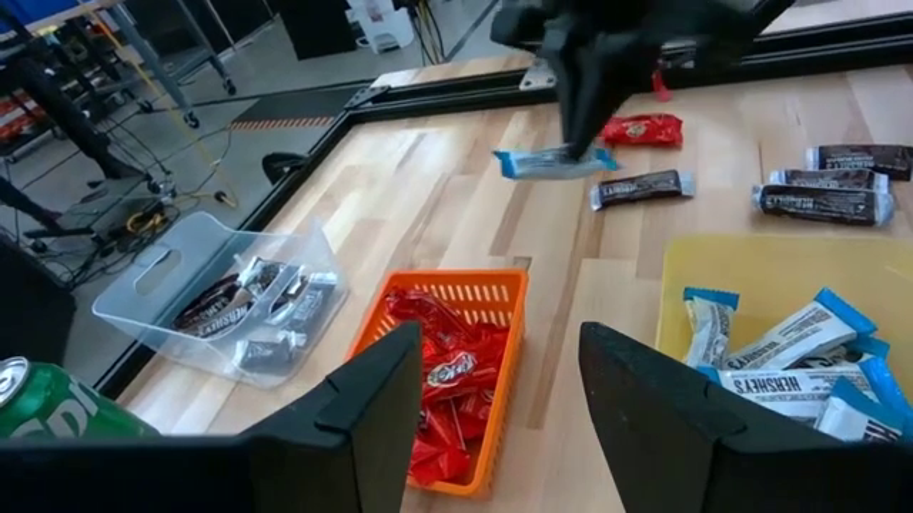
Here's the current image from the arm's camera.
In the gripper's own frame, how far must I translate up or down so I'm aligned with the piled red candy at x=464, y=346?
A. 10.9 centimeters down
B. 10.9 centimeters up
A

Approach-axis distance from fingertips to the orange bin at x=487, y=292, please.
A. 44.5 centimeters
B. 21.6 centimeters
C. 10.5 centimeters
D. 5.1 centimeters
B

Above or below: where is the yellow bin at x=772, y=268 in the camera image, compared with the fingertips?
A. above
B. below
A

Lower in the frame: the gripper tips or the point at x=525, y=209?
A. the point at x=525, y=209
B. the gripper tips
B

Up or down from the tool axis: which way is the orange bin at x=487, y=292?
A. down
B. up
A

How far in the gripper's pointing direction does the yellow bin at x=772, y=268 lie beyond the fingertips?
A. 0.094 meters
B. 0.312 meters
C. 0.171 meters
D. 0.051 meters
C

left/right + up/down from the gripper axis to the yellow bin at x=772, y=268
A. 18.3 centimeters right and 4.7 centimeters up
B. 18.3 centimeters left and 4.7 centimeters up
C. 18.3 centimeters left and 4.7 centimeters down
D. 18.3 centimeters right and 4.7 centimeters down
D

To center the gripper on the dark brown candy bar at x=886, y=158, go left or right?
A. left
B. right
B

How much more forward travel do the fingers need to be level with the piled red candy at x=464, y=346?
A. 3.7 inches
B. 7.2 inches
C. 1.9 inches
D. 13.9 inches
B

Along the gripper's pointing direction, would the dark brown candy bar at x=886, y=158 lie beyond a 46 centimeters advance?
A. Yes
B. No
B

